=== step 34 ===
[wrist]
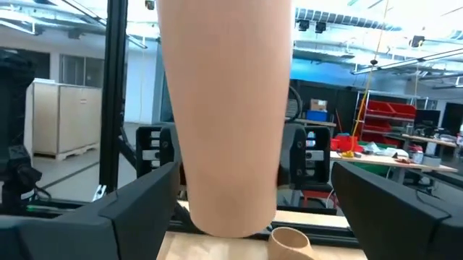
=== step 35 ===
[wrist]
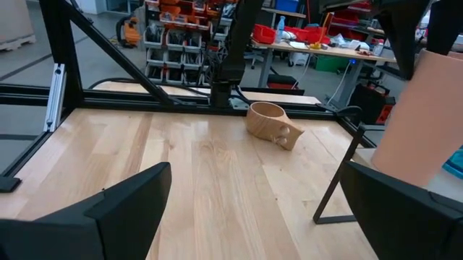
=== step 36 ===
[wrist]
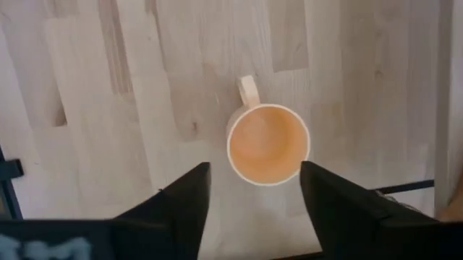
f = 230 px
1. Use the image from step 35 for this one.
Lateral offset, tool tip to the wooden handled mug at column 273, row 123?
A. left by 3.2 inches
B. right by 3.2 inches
B
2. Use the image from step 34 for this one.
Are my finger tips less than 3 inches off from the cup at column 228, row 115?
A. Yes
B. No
A
